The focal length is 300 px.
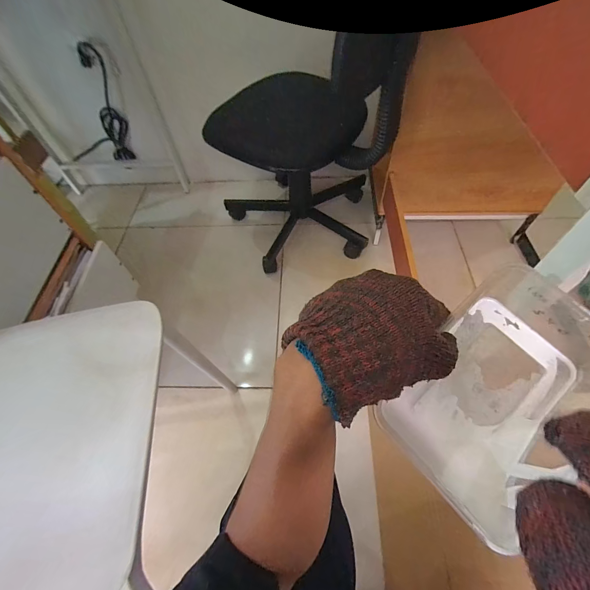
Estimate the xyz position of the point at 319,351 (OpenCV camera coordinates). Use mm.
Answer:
(13, 30, 162)

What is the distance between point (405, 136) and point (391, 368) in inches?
29.36

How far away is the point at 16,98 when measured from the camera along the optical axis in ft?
3.612

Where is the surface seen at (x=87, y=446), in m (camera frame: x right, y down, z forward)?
(-0.239, 0.174, 0.347)

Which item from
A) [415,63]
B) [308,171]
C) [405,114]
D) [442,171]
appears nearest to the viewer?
[415,63]

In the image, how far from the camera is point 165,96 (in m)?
1.044

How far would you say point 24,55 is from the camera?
0.931 m

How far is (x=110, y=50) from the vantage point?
3.130 feet

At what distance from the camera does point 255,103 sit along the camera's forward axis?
81.9 centimetres

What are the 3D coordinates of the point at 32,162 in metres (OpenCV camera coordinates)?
(-0.973, -0.491, 1.113)

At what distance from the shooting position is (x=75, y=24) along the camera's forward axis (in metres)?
0.991

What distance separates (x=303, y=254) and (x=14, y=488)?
84.8 cm

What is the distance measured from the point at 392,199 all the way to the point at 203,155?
0.827 metres

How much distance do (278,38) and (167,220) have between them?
77.3 cm

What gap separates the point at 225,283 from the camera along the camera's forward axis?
3.195ft

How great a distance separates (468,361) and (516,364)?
0.040 m

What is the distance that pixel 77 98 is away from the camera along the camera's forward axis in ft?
3.628

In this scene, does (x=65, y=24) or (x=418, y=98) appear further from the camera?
(x=65, y=24)

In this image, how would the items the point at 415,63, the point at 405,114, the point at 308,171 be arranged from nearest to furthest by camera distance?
1. the point at 415,63
2. the point at 405,114
3. the point at 308,171

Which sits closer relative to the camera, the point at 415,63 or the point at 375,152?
the point at 415,63

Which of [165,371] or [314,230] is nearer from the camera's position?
[165,371]

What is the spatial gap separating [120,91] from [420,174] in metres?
1.033

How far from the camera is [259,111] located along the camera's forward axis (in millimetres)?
835
